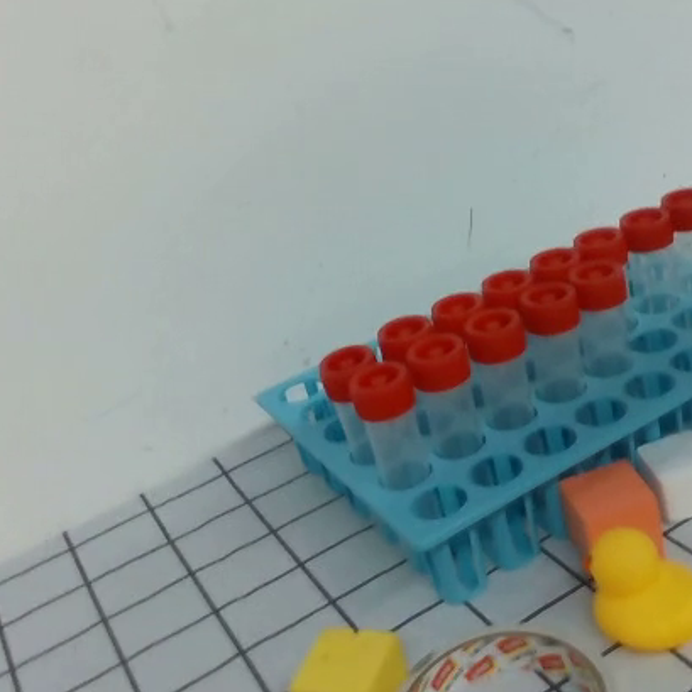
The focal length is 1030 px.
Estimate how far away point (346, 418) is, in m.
0.498
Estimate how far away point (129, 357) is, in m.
0.615
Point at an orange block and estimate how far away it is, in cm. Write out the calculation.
Pixel: (606, 498)
Opposite edges: (568, 522), (658, 504)
Apparent size = √((658 - 568)² + (522 - 504)²) = 92 px
Physical size ≈ 4.2 cm
Depth = focal length · physical size / apparent size = 1030 · 4.2 / 92 = 47.0 cm
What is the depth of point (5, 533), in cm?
60.2
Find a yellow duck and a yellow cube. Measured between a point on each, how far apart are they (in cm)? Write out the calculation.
Yellow duck: at (652, 604), depth ≈ 42.1 cm
Yellow cube: at (347, 660), depth ≈ 41.2 cm
Offset across the image ≈ 12.5 cm
Depth offset = 42.1 - 41.2 = 0.9 cm
Distance = √(offset across the image² + depth offset²) = √(12.5² + 0.9²) = 12.5 cm
